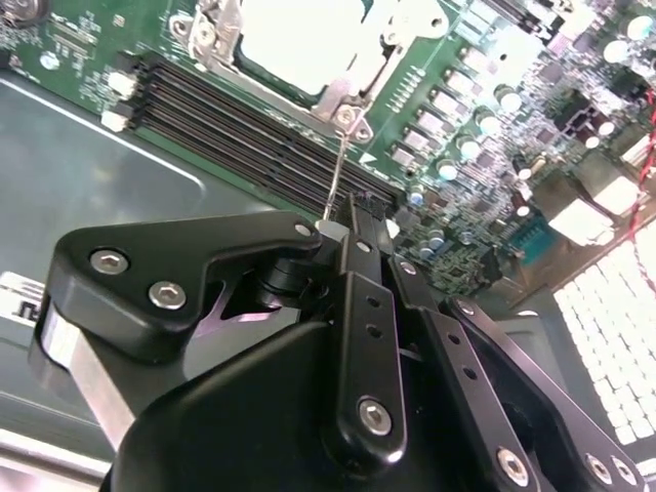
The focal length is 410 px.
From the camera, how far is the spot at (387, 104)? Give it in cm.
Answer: About 18.6cm from the camera.
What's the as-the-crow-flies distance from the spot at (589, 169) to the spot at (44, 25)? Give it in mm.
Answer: Estimated: 258mm.
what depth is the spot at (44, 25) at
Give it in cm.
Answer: Roughly 18.2cm from the viewpoint.
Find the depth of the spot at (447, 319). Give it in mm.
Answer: Around 101mm.
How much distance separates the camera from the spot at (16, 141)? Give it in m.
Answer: I'd estimate 0.175m.
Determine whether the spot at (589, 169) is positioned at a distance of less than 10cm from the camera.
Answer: nope
